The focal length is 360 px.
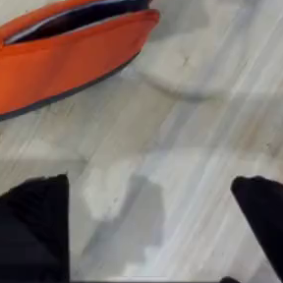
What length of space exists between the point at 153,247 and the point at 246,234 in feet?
0.37

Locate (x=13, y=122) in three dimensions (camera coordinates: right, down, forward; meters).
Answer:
(-0.132, -0.020, 0.355)

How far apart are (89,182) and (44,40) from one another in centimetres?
15.9

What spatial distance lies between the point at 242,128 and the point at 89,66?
0.21 m

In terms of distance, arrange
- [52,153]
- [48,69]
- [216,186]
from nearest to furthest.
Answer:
[48,69]
[52,153]
[216,186]

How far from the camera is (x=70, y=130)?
14.81 inches

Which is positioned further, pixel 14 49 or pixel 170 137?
pixel 170 137

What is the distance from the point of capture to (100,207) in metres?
0.38

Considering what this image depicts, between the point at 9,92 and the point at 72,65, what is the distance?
0.06 m

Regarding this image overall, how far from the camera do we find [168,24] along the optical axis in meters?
0.44

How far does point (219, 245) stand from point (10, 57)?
301mm

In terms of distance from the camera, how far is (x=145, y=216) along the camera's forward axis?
393mm

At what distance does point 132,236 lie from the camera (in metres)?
0.38

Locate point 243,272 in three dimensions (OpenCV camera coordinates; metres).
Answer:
(0.112, 0.147, 0.425)

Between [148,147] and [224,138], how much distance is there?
0.306 ft

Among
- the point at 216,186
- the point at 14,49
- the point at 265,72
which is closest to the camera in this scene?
the point at 14,49

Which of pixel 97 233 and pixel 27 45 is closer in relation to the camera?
pixel 27 45

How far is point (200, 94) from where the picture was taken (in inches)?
17.22

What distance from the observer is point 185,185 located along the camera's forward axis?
0.41 meters

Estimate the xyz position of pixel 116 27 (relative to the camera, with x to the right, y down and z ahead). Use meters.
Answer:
(-0.022, -0.096, 0.308)

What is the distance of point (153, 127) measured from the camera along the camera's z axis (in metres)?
0.41

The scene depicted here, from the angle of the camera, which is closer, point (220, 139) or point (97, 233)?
point (97, 233)

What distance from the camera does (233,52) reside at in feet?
1.51
